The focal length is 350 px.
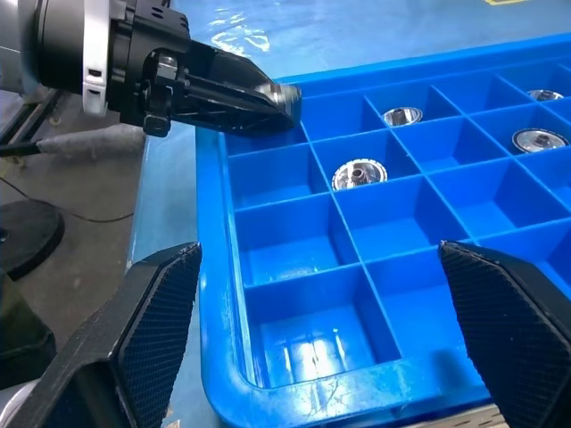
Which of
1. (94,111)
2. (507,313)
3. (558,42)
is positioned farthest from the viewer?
(558,42)

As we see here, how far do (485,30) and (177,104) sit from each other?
1.385 feet

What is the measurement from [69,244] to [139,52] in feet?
3.469

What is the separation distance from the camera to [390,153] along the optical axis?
8.69 inches

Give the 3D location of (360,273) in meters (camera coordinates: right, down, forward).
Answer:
(0.036, 0.027, 0.162)

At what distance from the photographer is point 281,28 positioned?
0.474m

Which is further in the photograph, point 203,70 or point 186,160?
point 186,160

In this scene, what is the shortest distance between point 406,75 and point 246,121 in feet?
0.395

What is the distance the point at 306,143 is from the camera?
0.215 m

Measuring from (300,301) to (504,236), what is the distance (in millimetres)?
99

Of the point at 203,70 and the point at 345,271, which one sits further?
the point at 203,70

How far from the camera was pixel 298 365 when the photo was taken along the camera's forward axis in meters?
0.165

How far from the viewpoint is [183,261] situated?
89 mm

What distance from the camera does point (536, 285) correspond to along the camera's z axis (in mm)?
71

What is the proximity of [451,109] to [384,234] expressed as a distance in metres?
0.098

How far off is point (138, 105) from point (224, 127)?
4.4cm

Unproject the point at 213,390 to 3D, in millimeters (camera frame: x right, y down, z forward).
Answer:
(-21, 53, 105)

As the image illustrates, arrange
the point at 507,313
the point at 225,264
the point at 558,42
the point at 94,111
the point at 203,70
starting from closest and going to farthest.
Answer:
the point at 507,313 < the point at 225,264 < the point at 94,111 < the point at 203,70 < the point at 558,42

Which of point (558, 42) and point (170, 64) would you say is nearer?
point (170, 64)

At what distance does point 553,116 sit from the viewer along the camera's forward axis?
0.711ft

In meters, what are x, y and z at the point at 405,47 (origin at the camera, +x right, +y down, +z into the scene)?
(0.143, -0.194, 0.404)

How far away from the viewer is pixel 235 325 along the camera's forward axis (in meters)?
0.121

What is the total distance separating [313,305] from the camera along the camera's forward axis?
175mm
